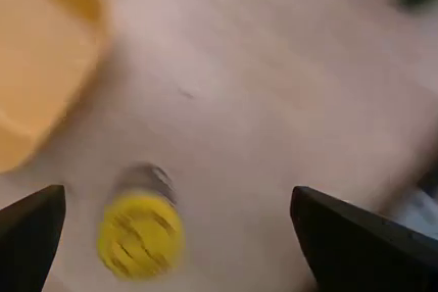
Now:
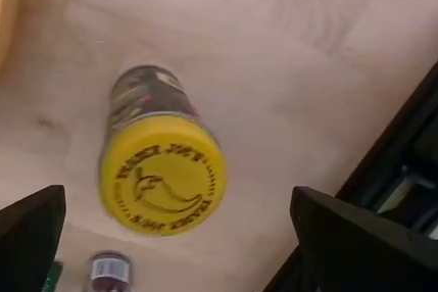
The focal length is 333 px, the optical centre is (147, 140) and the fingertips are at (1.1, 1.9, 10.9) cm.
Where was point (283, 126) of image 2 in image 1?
[246, 243]
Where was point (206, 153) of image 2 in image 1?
[172, 224]
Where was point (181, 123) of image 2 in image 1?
[162, 200]
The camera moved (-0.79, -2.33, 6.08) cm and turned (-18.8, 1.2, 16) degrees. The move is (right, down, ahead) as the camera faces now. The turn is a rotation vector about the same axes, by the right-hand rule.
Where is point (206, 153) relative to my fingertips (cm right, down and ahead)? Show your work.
Same point in image 1: (172, 224)
Lens distortion: small
With the camera's turn undone = (172, 224) rotated by (18.8, -1.2, -16) degrees = (171, 105)
Disparity in y = 105 − 153 = -48 px
Pixels from centre = 105 − 140 = -35 px
Depth = (focal length × move down − pixels from centre × move ahead) ÷ disparity = (333 × (-2.33) − (-35) × 6.08) ÷ (-48) = (-775.89 − (-212.8)) ÷ (-48) = -563.09 ÷ (-48) = 11.7 cm
Right of the camera = (x − centre x) × depth ÷ focal length = (206 − 147) × 11.7 ÷ 333 = 2.1 cm
Down from the camera = (y − centre y) × depth ÷ focal length = (153 − 140) × 11.7 ÷ 333 = 0.5 cm
Offset = (right, down, depth) − fingertips = (2.1, 0.5, 11.7) − (1.1, 1.9, 10.9) = (1.0, -1.4, 0.8) cm
Between the fingers? maybe
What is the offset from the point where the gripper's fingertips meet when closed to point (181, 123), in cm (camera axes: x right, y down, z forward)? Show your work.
Same point in image 1: (162, 200)
Lens distortion: small
With the camera's turn undone = (162, 200) rotated by (18.8, -1.2, -16) degrees = (156, 86)
Disparity in y = 86 − 123 = -37 px
Pixels from centre = 86 − 140 = -54 px
Depth = (focal length × move down − pixels from centre × move ahead) ÷ disparity = (333 × (-2.33) − (-54) × 6.08) ÷ (-37) = (-775.89 − (-328.32)) ÷ (-37) = -447.57 ÷ (-37) = 12.1 cm
Right of the camera = (x − centre x) × depth ÷ focal length = (181 − 147) × 12.1 ÷ 333 = 1.2 cm
Down from the camera = (y − centre y) × depth ÷ focal length = (123 − 140) × 12.1 ÷ 333 = -0.6 cm
Offset = (right, down, depth) − fingertips = (1.2, -0.6, 12.1) − (1.1, 1.9, 10.9) = (0.1, -2.5, 1.2) cm
Between the fingers? no
